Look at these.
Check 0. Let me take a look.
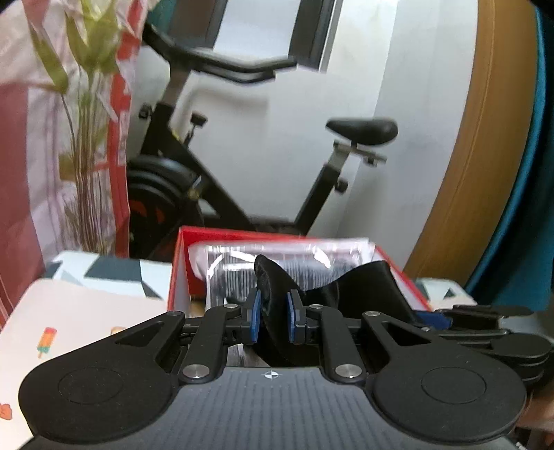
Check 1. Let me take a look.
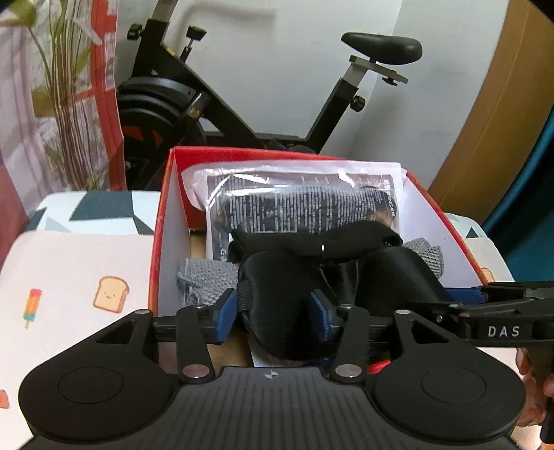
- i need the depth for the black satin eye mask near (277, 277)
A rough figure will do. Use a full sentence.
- In camera coordinates, the black satin eye mask near (277, 277) has a depth of 156 millimeters.
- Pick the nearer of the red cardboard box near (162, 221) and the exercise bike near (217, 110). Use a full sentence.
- Between the red cardboard box near (162, 221) and the exercise bike near (217, 110), the one more in the foreground is the red cardboard box.
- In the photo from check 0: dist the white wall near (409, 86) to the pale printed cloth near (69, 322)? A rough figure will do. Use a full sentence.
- The estimated distance from the pale printed cloth near (69, 322) to the white wall near (409, 86) is 1149 millimeters.
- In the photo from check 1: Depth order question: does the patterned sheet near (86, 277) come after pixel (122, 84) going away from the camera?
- No.
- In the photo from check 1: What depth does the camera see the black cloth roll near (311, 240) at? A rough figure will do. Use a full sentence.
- Looking through the camera, the black cloth roll near (311, 240) is about 226 millimeters away.
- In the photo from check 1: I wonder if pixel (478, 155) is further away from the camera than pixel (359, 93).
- No.
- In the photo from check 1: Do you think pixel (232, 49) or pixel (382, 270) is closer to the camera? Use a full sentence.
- In the comparison between pixel (232, 49) and pixel (382, 270), the closer to the camera is pixel (382, 270).
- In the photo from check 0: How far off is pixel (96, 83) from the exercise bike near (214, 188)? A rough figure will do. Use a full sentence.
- Pixel (96, 83) lies at a distance from the exercise bike near (214, 188) of about 507 millimeters.
